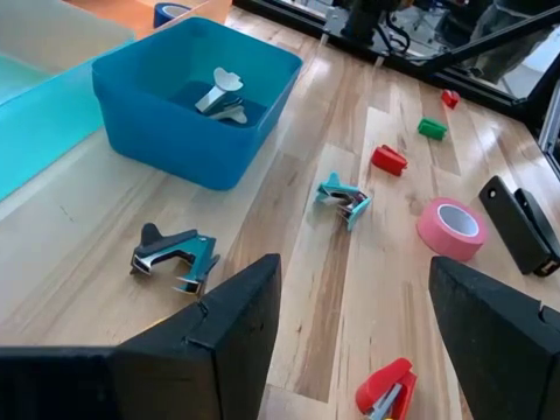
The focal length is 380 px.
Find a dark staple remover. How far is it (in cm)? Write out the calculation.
Pixel: (187, 245)
Edge pixels: (140, 242), (210, 269)
Span in pixels = sqrt((210 - 140)^2 + (269 - 242)^2) = 75 px
Actual span ≈ 4.5 cm
Distance = focal length * actual span / span in pixels = 380 * 4.5 / 75 = 22.8 cm
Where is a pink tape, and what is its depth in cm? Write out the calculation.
Pixel: (452, 229)
Edge pixels: (425, 211), (478, 248)
Span in pixels = sqrt((478 - 425)^2 + (248 - 211)^2) = 65 px
Actual span ≈ 5.8 cm
Distance = focal length * actual span / span in pixels = 380 * 5.8 / 65 = 33.9 cm
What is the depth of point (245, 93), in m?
0.438
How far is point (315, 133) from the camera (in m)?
0.438
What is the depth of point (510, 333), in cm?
6.9
